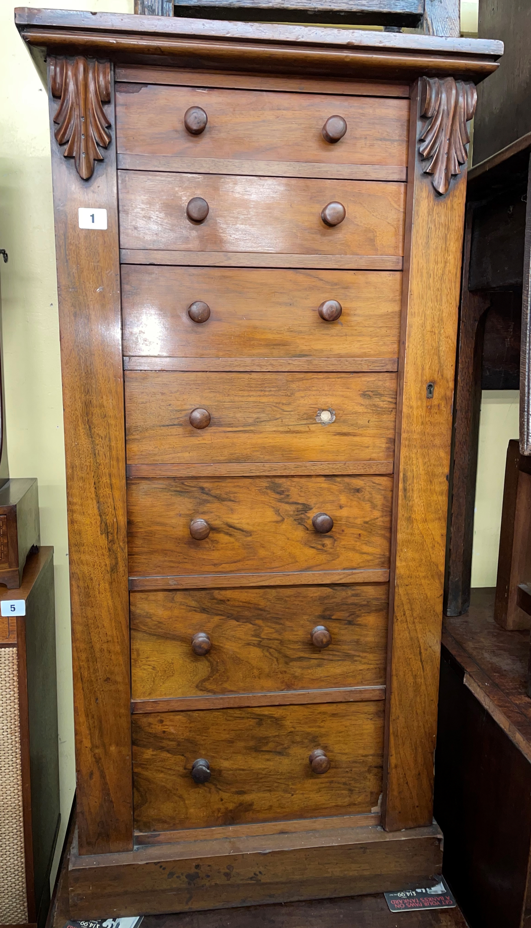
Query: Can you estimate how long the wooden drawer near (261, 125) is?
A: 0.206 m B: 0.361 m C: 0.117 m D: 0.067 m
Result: B
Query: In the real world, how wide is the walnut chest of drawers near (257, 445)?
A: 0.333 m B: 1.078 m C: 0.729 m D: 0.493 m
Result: D
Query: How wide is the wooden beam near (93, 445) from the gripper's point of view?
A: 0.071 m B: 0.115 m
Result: A
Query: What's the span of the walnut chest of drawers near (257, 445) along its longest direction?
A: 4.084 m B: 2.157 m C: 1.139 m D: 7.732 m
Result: C
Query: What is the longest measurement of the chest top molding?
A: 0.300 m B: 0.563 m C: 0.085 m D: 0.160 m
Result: B
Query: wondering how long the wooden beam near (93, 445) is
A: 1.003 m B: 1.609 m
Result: A
